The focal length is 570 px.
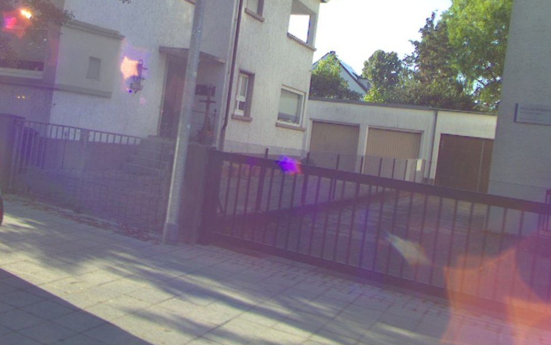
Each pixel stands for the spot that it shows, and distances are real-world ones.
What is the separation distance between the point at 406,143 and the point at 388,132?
2.84ft

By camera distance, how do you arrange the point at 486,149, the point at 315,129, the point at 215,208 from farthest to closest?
the point at 315,129
the point at 486,149
the point at 215,208

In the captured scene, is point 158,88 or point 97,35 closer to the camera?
point 97,35

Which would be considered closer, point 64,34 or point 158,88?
point 64,34

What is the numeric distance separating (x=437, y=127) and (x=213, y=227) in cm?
1909

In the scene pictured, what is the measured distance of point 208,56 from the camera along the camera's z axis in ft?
50.4

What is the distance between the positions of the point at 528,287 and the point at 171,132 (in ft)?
36.9

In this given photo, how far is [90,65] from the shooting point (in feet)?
41.9

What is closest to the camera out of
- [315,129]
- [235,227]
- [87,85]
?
[235,227]

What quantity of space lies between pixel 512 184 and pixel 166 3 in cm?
934

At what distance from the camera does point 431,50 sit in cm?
3223

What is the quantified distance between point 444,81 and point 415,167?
1342cm

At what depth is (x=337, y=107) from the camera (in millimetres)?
26010

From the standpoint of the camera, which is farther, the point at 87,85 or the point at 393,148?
the point at 393,148

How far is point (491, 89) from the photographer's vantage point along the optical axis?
4582cm

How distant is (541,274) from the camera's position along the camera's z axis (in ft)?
27.9

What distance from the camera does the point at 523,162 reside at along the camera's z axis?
40.5 ft

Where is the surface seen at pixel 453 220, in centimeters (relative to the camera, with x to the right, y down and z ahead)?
(413, 105, 1446)

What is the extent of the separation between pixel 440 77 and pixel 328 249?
26478 millimetres

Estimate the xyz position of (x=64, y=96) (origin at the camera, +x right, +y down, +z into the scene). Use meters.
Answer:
(-4.67, -1.60, 11.93)

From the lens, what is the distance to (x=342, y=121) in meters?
25.9

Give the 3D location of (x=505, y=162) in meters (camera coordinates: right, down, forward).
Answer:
(4.59, -0.24, 12.49)

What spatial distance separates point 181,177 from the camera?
673cm
